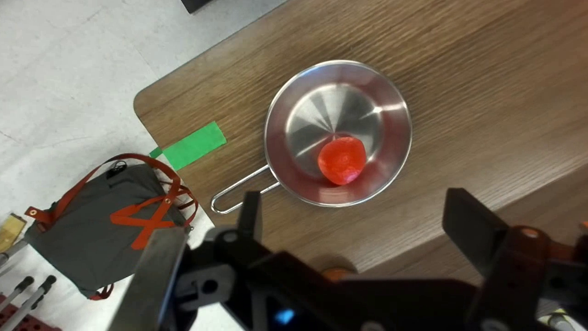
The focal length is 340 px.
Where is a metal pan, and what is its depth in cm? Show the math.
Pixel: (340, 100)
Endpoints: (265, 123), (379, 192)
Size in pixels = √((379 − 265)² + (192 − 123)²) = 133 px
Real size ≈ 13.4 cm
Distance from the camera = focal length × real size ÷ size in pixels = 340 × 13.4 ÷ 133 = 34.3 cm
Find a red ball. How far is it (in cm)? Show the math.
Pixel: (342, 155)
Endpoints: (321, 171), (364, 149)
Size in pixels = √((364 − 321)² + (171 − 149)²) = 48 px
Real size ≈ 4.9 cm
Distance from the camera = focal length × real size ÷ size in pixels = 340 × 4.9 ÷ 48 = 34.7 cm
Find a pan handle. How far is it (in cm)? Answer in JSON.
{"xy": [258, 171], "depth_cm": 35.2}
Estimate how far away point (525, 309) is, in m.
0.07
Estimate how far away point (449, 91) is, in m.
0.34
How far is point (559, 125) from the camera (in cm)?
35.4
